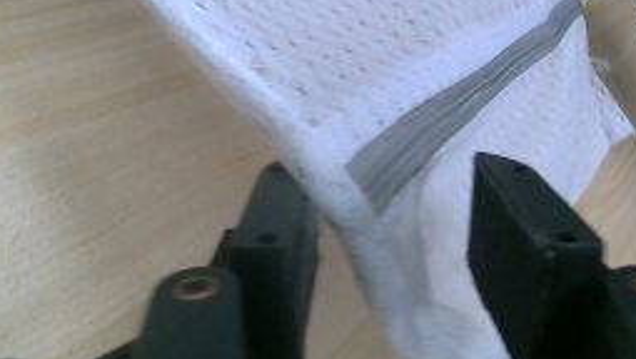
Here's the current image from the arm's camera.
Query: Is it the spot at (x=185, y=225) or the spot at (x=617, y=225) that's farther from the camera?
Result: The spot at (x=617, y=225)
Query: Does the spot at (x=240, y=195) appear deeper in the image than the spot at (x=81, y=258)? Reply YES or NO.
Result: YES
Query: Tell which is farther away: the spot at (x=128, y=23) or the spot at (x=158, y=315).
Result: The spot at (x=128, y=23)
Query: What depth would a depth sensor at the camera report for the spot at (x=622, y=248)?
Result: 0.295 meters
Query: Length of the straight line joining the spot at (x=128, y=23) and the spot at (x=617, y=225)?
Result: 0.277 meters
